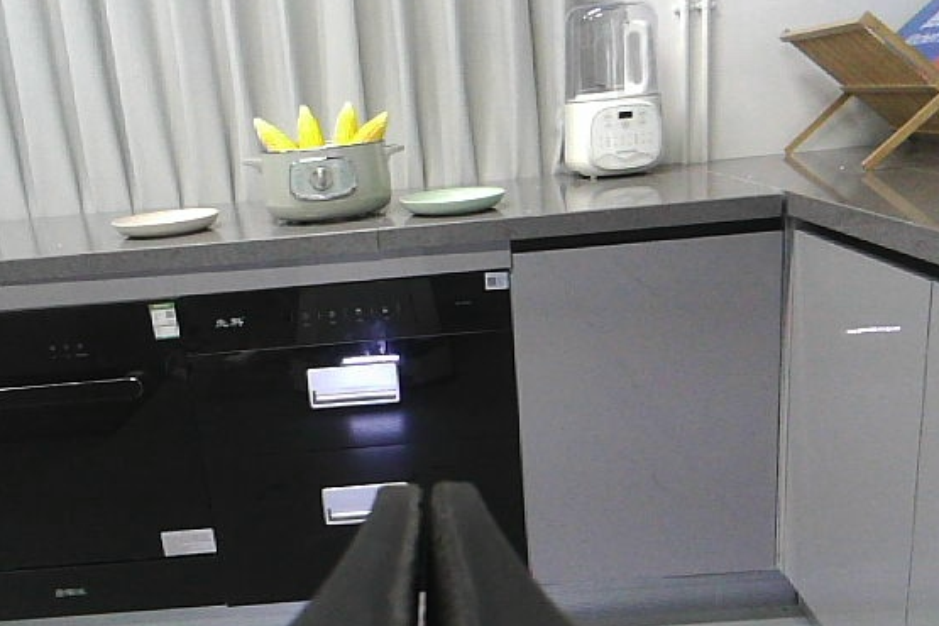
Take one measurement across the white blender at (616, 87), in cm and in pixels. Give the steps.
Actual span ≈ 21.6 cm
Edges: (565, 87), (657, 87)
Span in the image = 657 - 565 = 92 px
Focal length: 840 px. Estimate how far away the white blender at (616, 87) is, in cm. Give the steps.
Depth = focal length × actual span / span in the image = 840 × 21.6 / 92 = 197.2 cm
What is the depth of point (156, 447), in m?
1.539
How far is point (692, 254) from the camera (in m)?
1.429
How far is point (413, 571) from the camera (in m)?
0.091
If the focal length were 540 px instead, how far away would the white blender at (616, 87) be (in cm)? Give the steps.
Depth = focal length × actual span / span in the image = 540 × 21.6 / 92 = 126.8 cm
